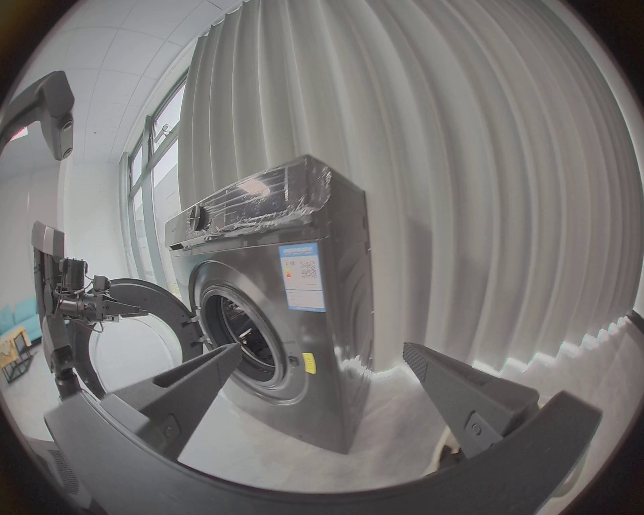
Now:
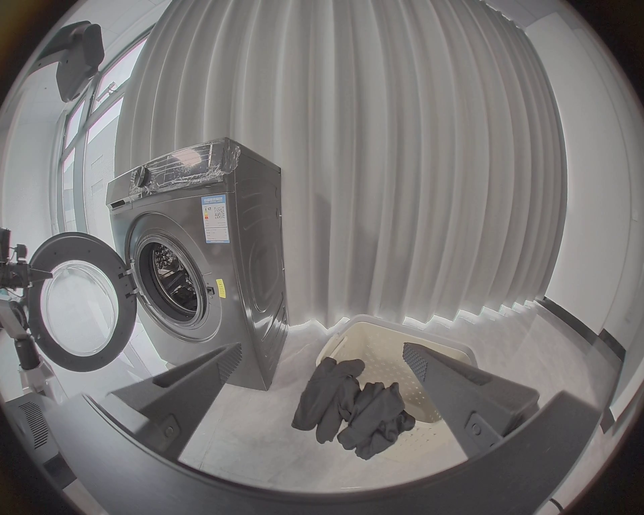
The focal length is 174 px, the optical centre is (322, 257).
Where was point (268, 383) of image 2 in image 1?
[349, 443]
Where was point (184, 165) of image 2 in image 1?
[249, 202]
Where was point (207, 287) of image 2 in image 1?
[288, 355]
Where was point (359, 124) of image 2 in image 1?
[446, 127]
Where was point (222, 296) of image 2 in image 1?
[311, 371]
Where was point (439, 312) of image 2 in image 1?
[543, 348]
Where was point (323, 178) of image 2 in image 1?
[417, 199]
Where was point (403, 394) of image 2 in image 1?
out of view
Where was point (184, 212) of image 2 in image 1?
[255, 265]
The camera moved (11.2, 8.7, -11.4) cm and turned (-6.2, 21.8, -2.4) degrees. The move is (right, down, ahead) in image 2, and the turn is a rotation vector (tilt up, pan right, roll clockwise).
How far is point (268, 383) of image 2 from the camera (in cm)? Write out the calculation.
Same point in image 1: (349, 443)
Lens distortion: too large to triangulate
Depth ≈ 56.4 cm
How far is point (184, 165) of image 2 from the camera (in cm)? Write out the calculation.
Same point in image 1: (249, 202)
Lens distortion: too large to triangulate
Depth ≈ 31.1 cm
